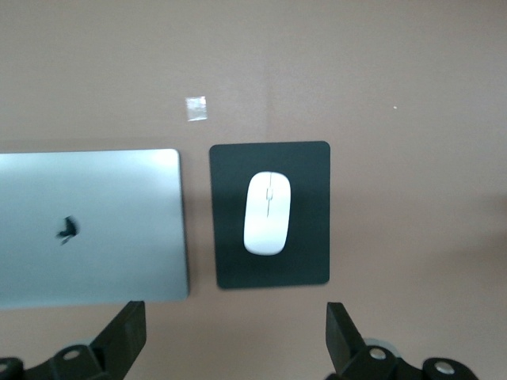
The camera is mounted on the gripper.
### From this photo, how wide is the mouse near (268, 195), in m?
0.062

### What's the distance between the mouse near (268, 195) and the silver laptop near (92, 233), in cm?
24.3

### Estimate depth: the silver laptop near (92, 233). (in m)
0.411

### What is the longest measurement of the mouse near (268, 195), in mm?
119

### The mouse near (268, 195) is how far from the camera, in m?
0.424

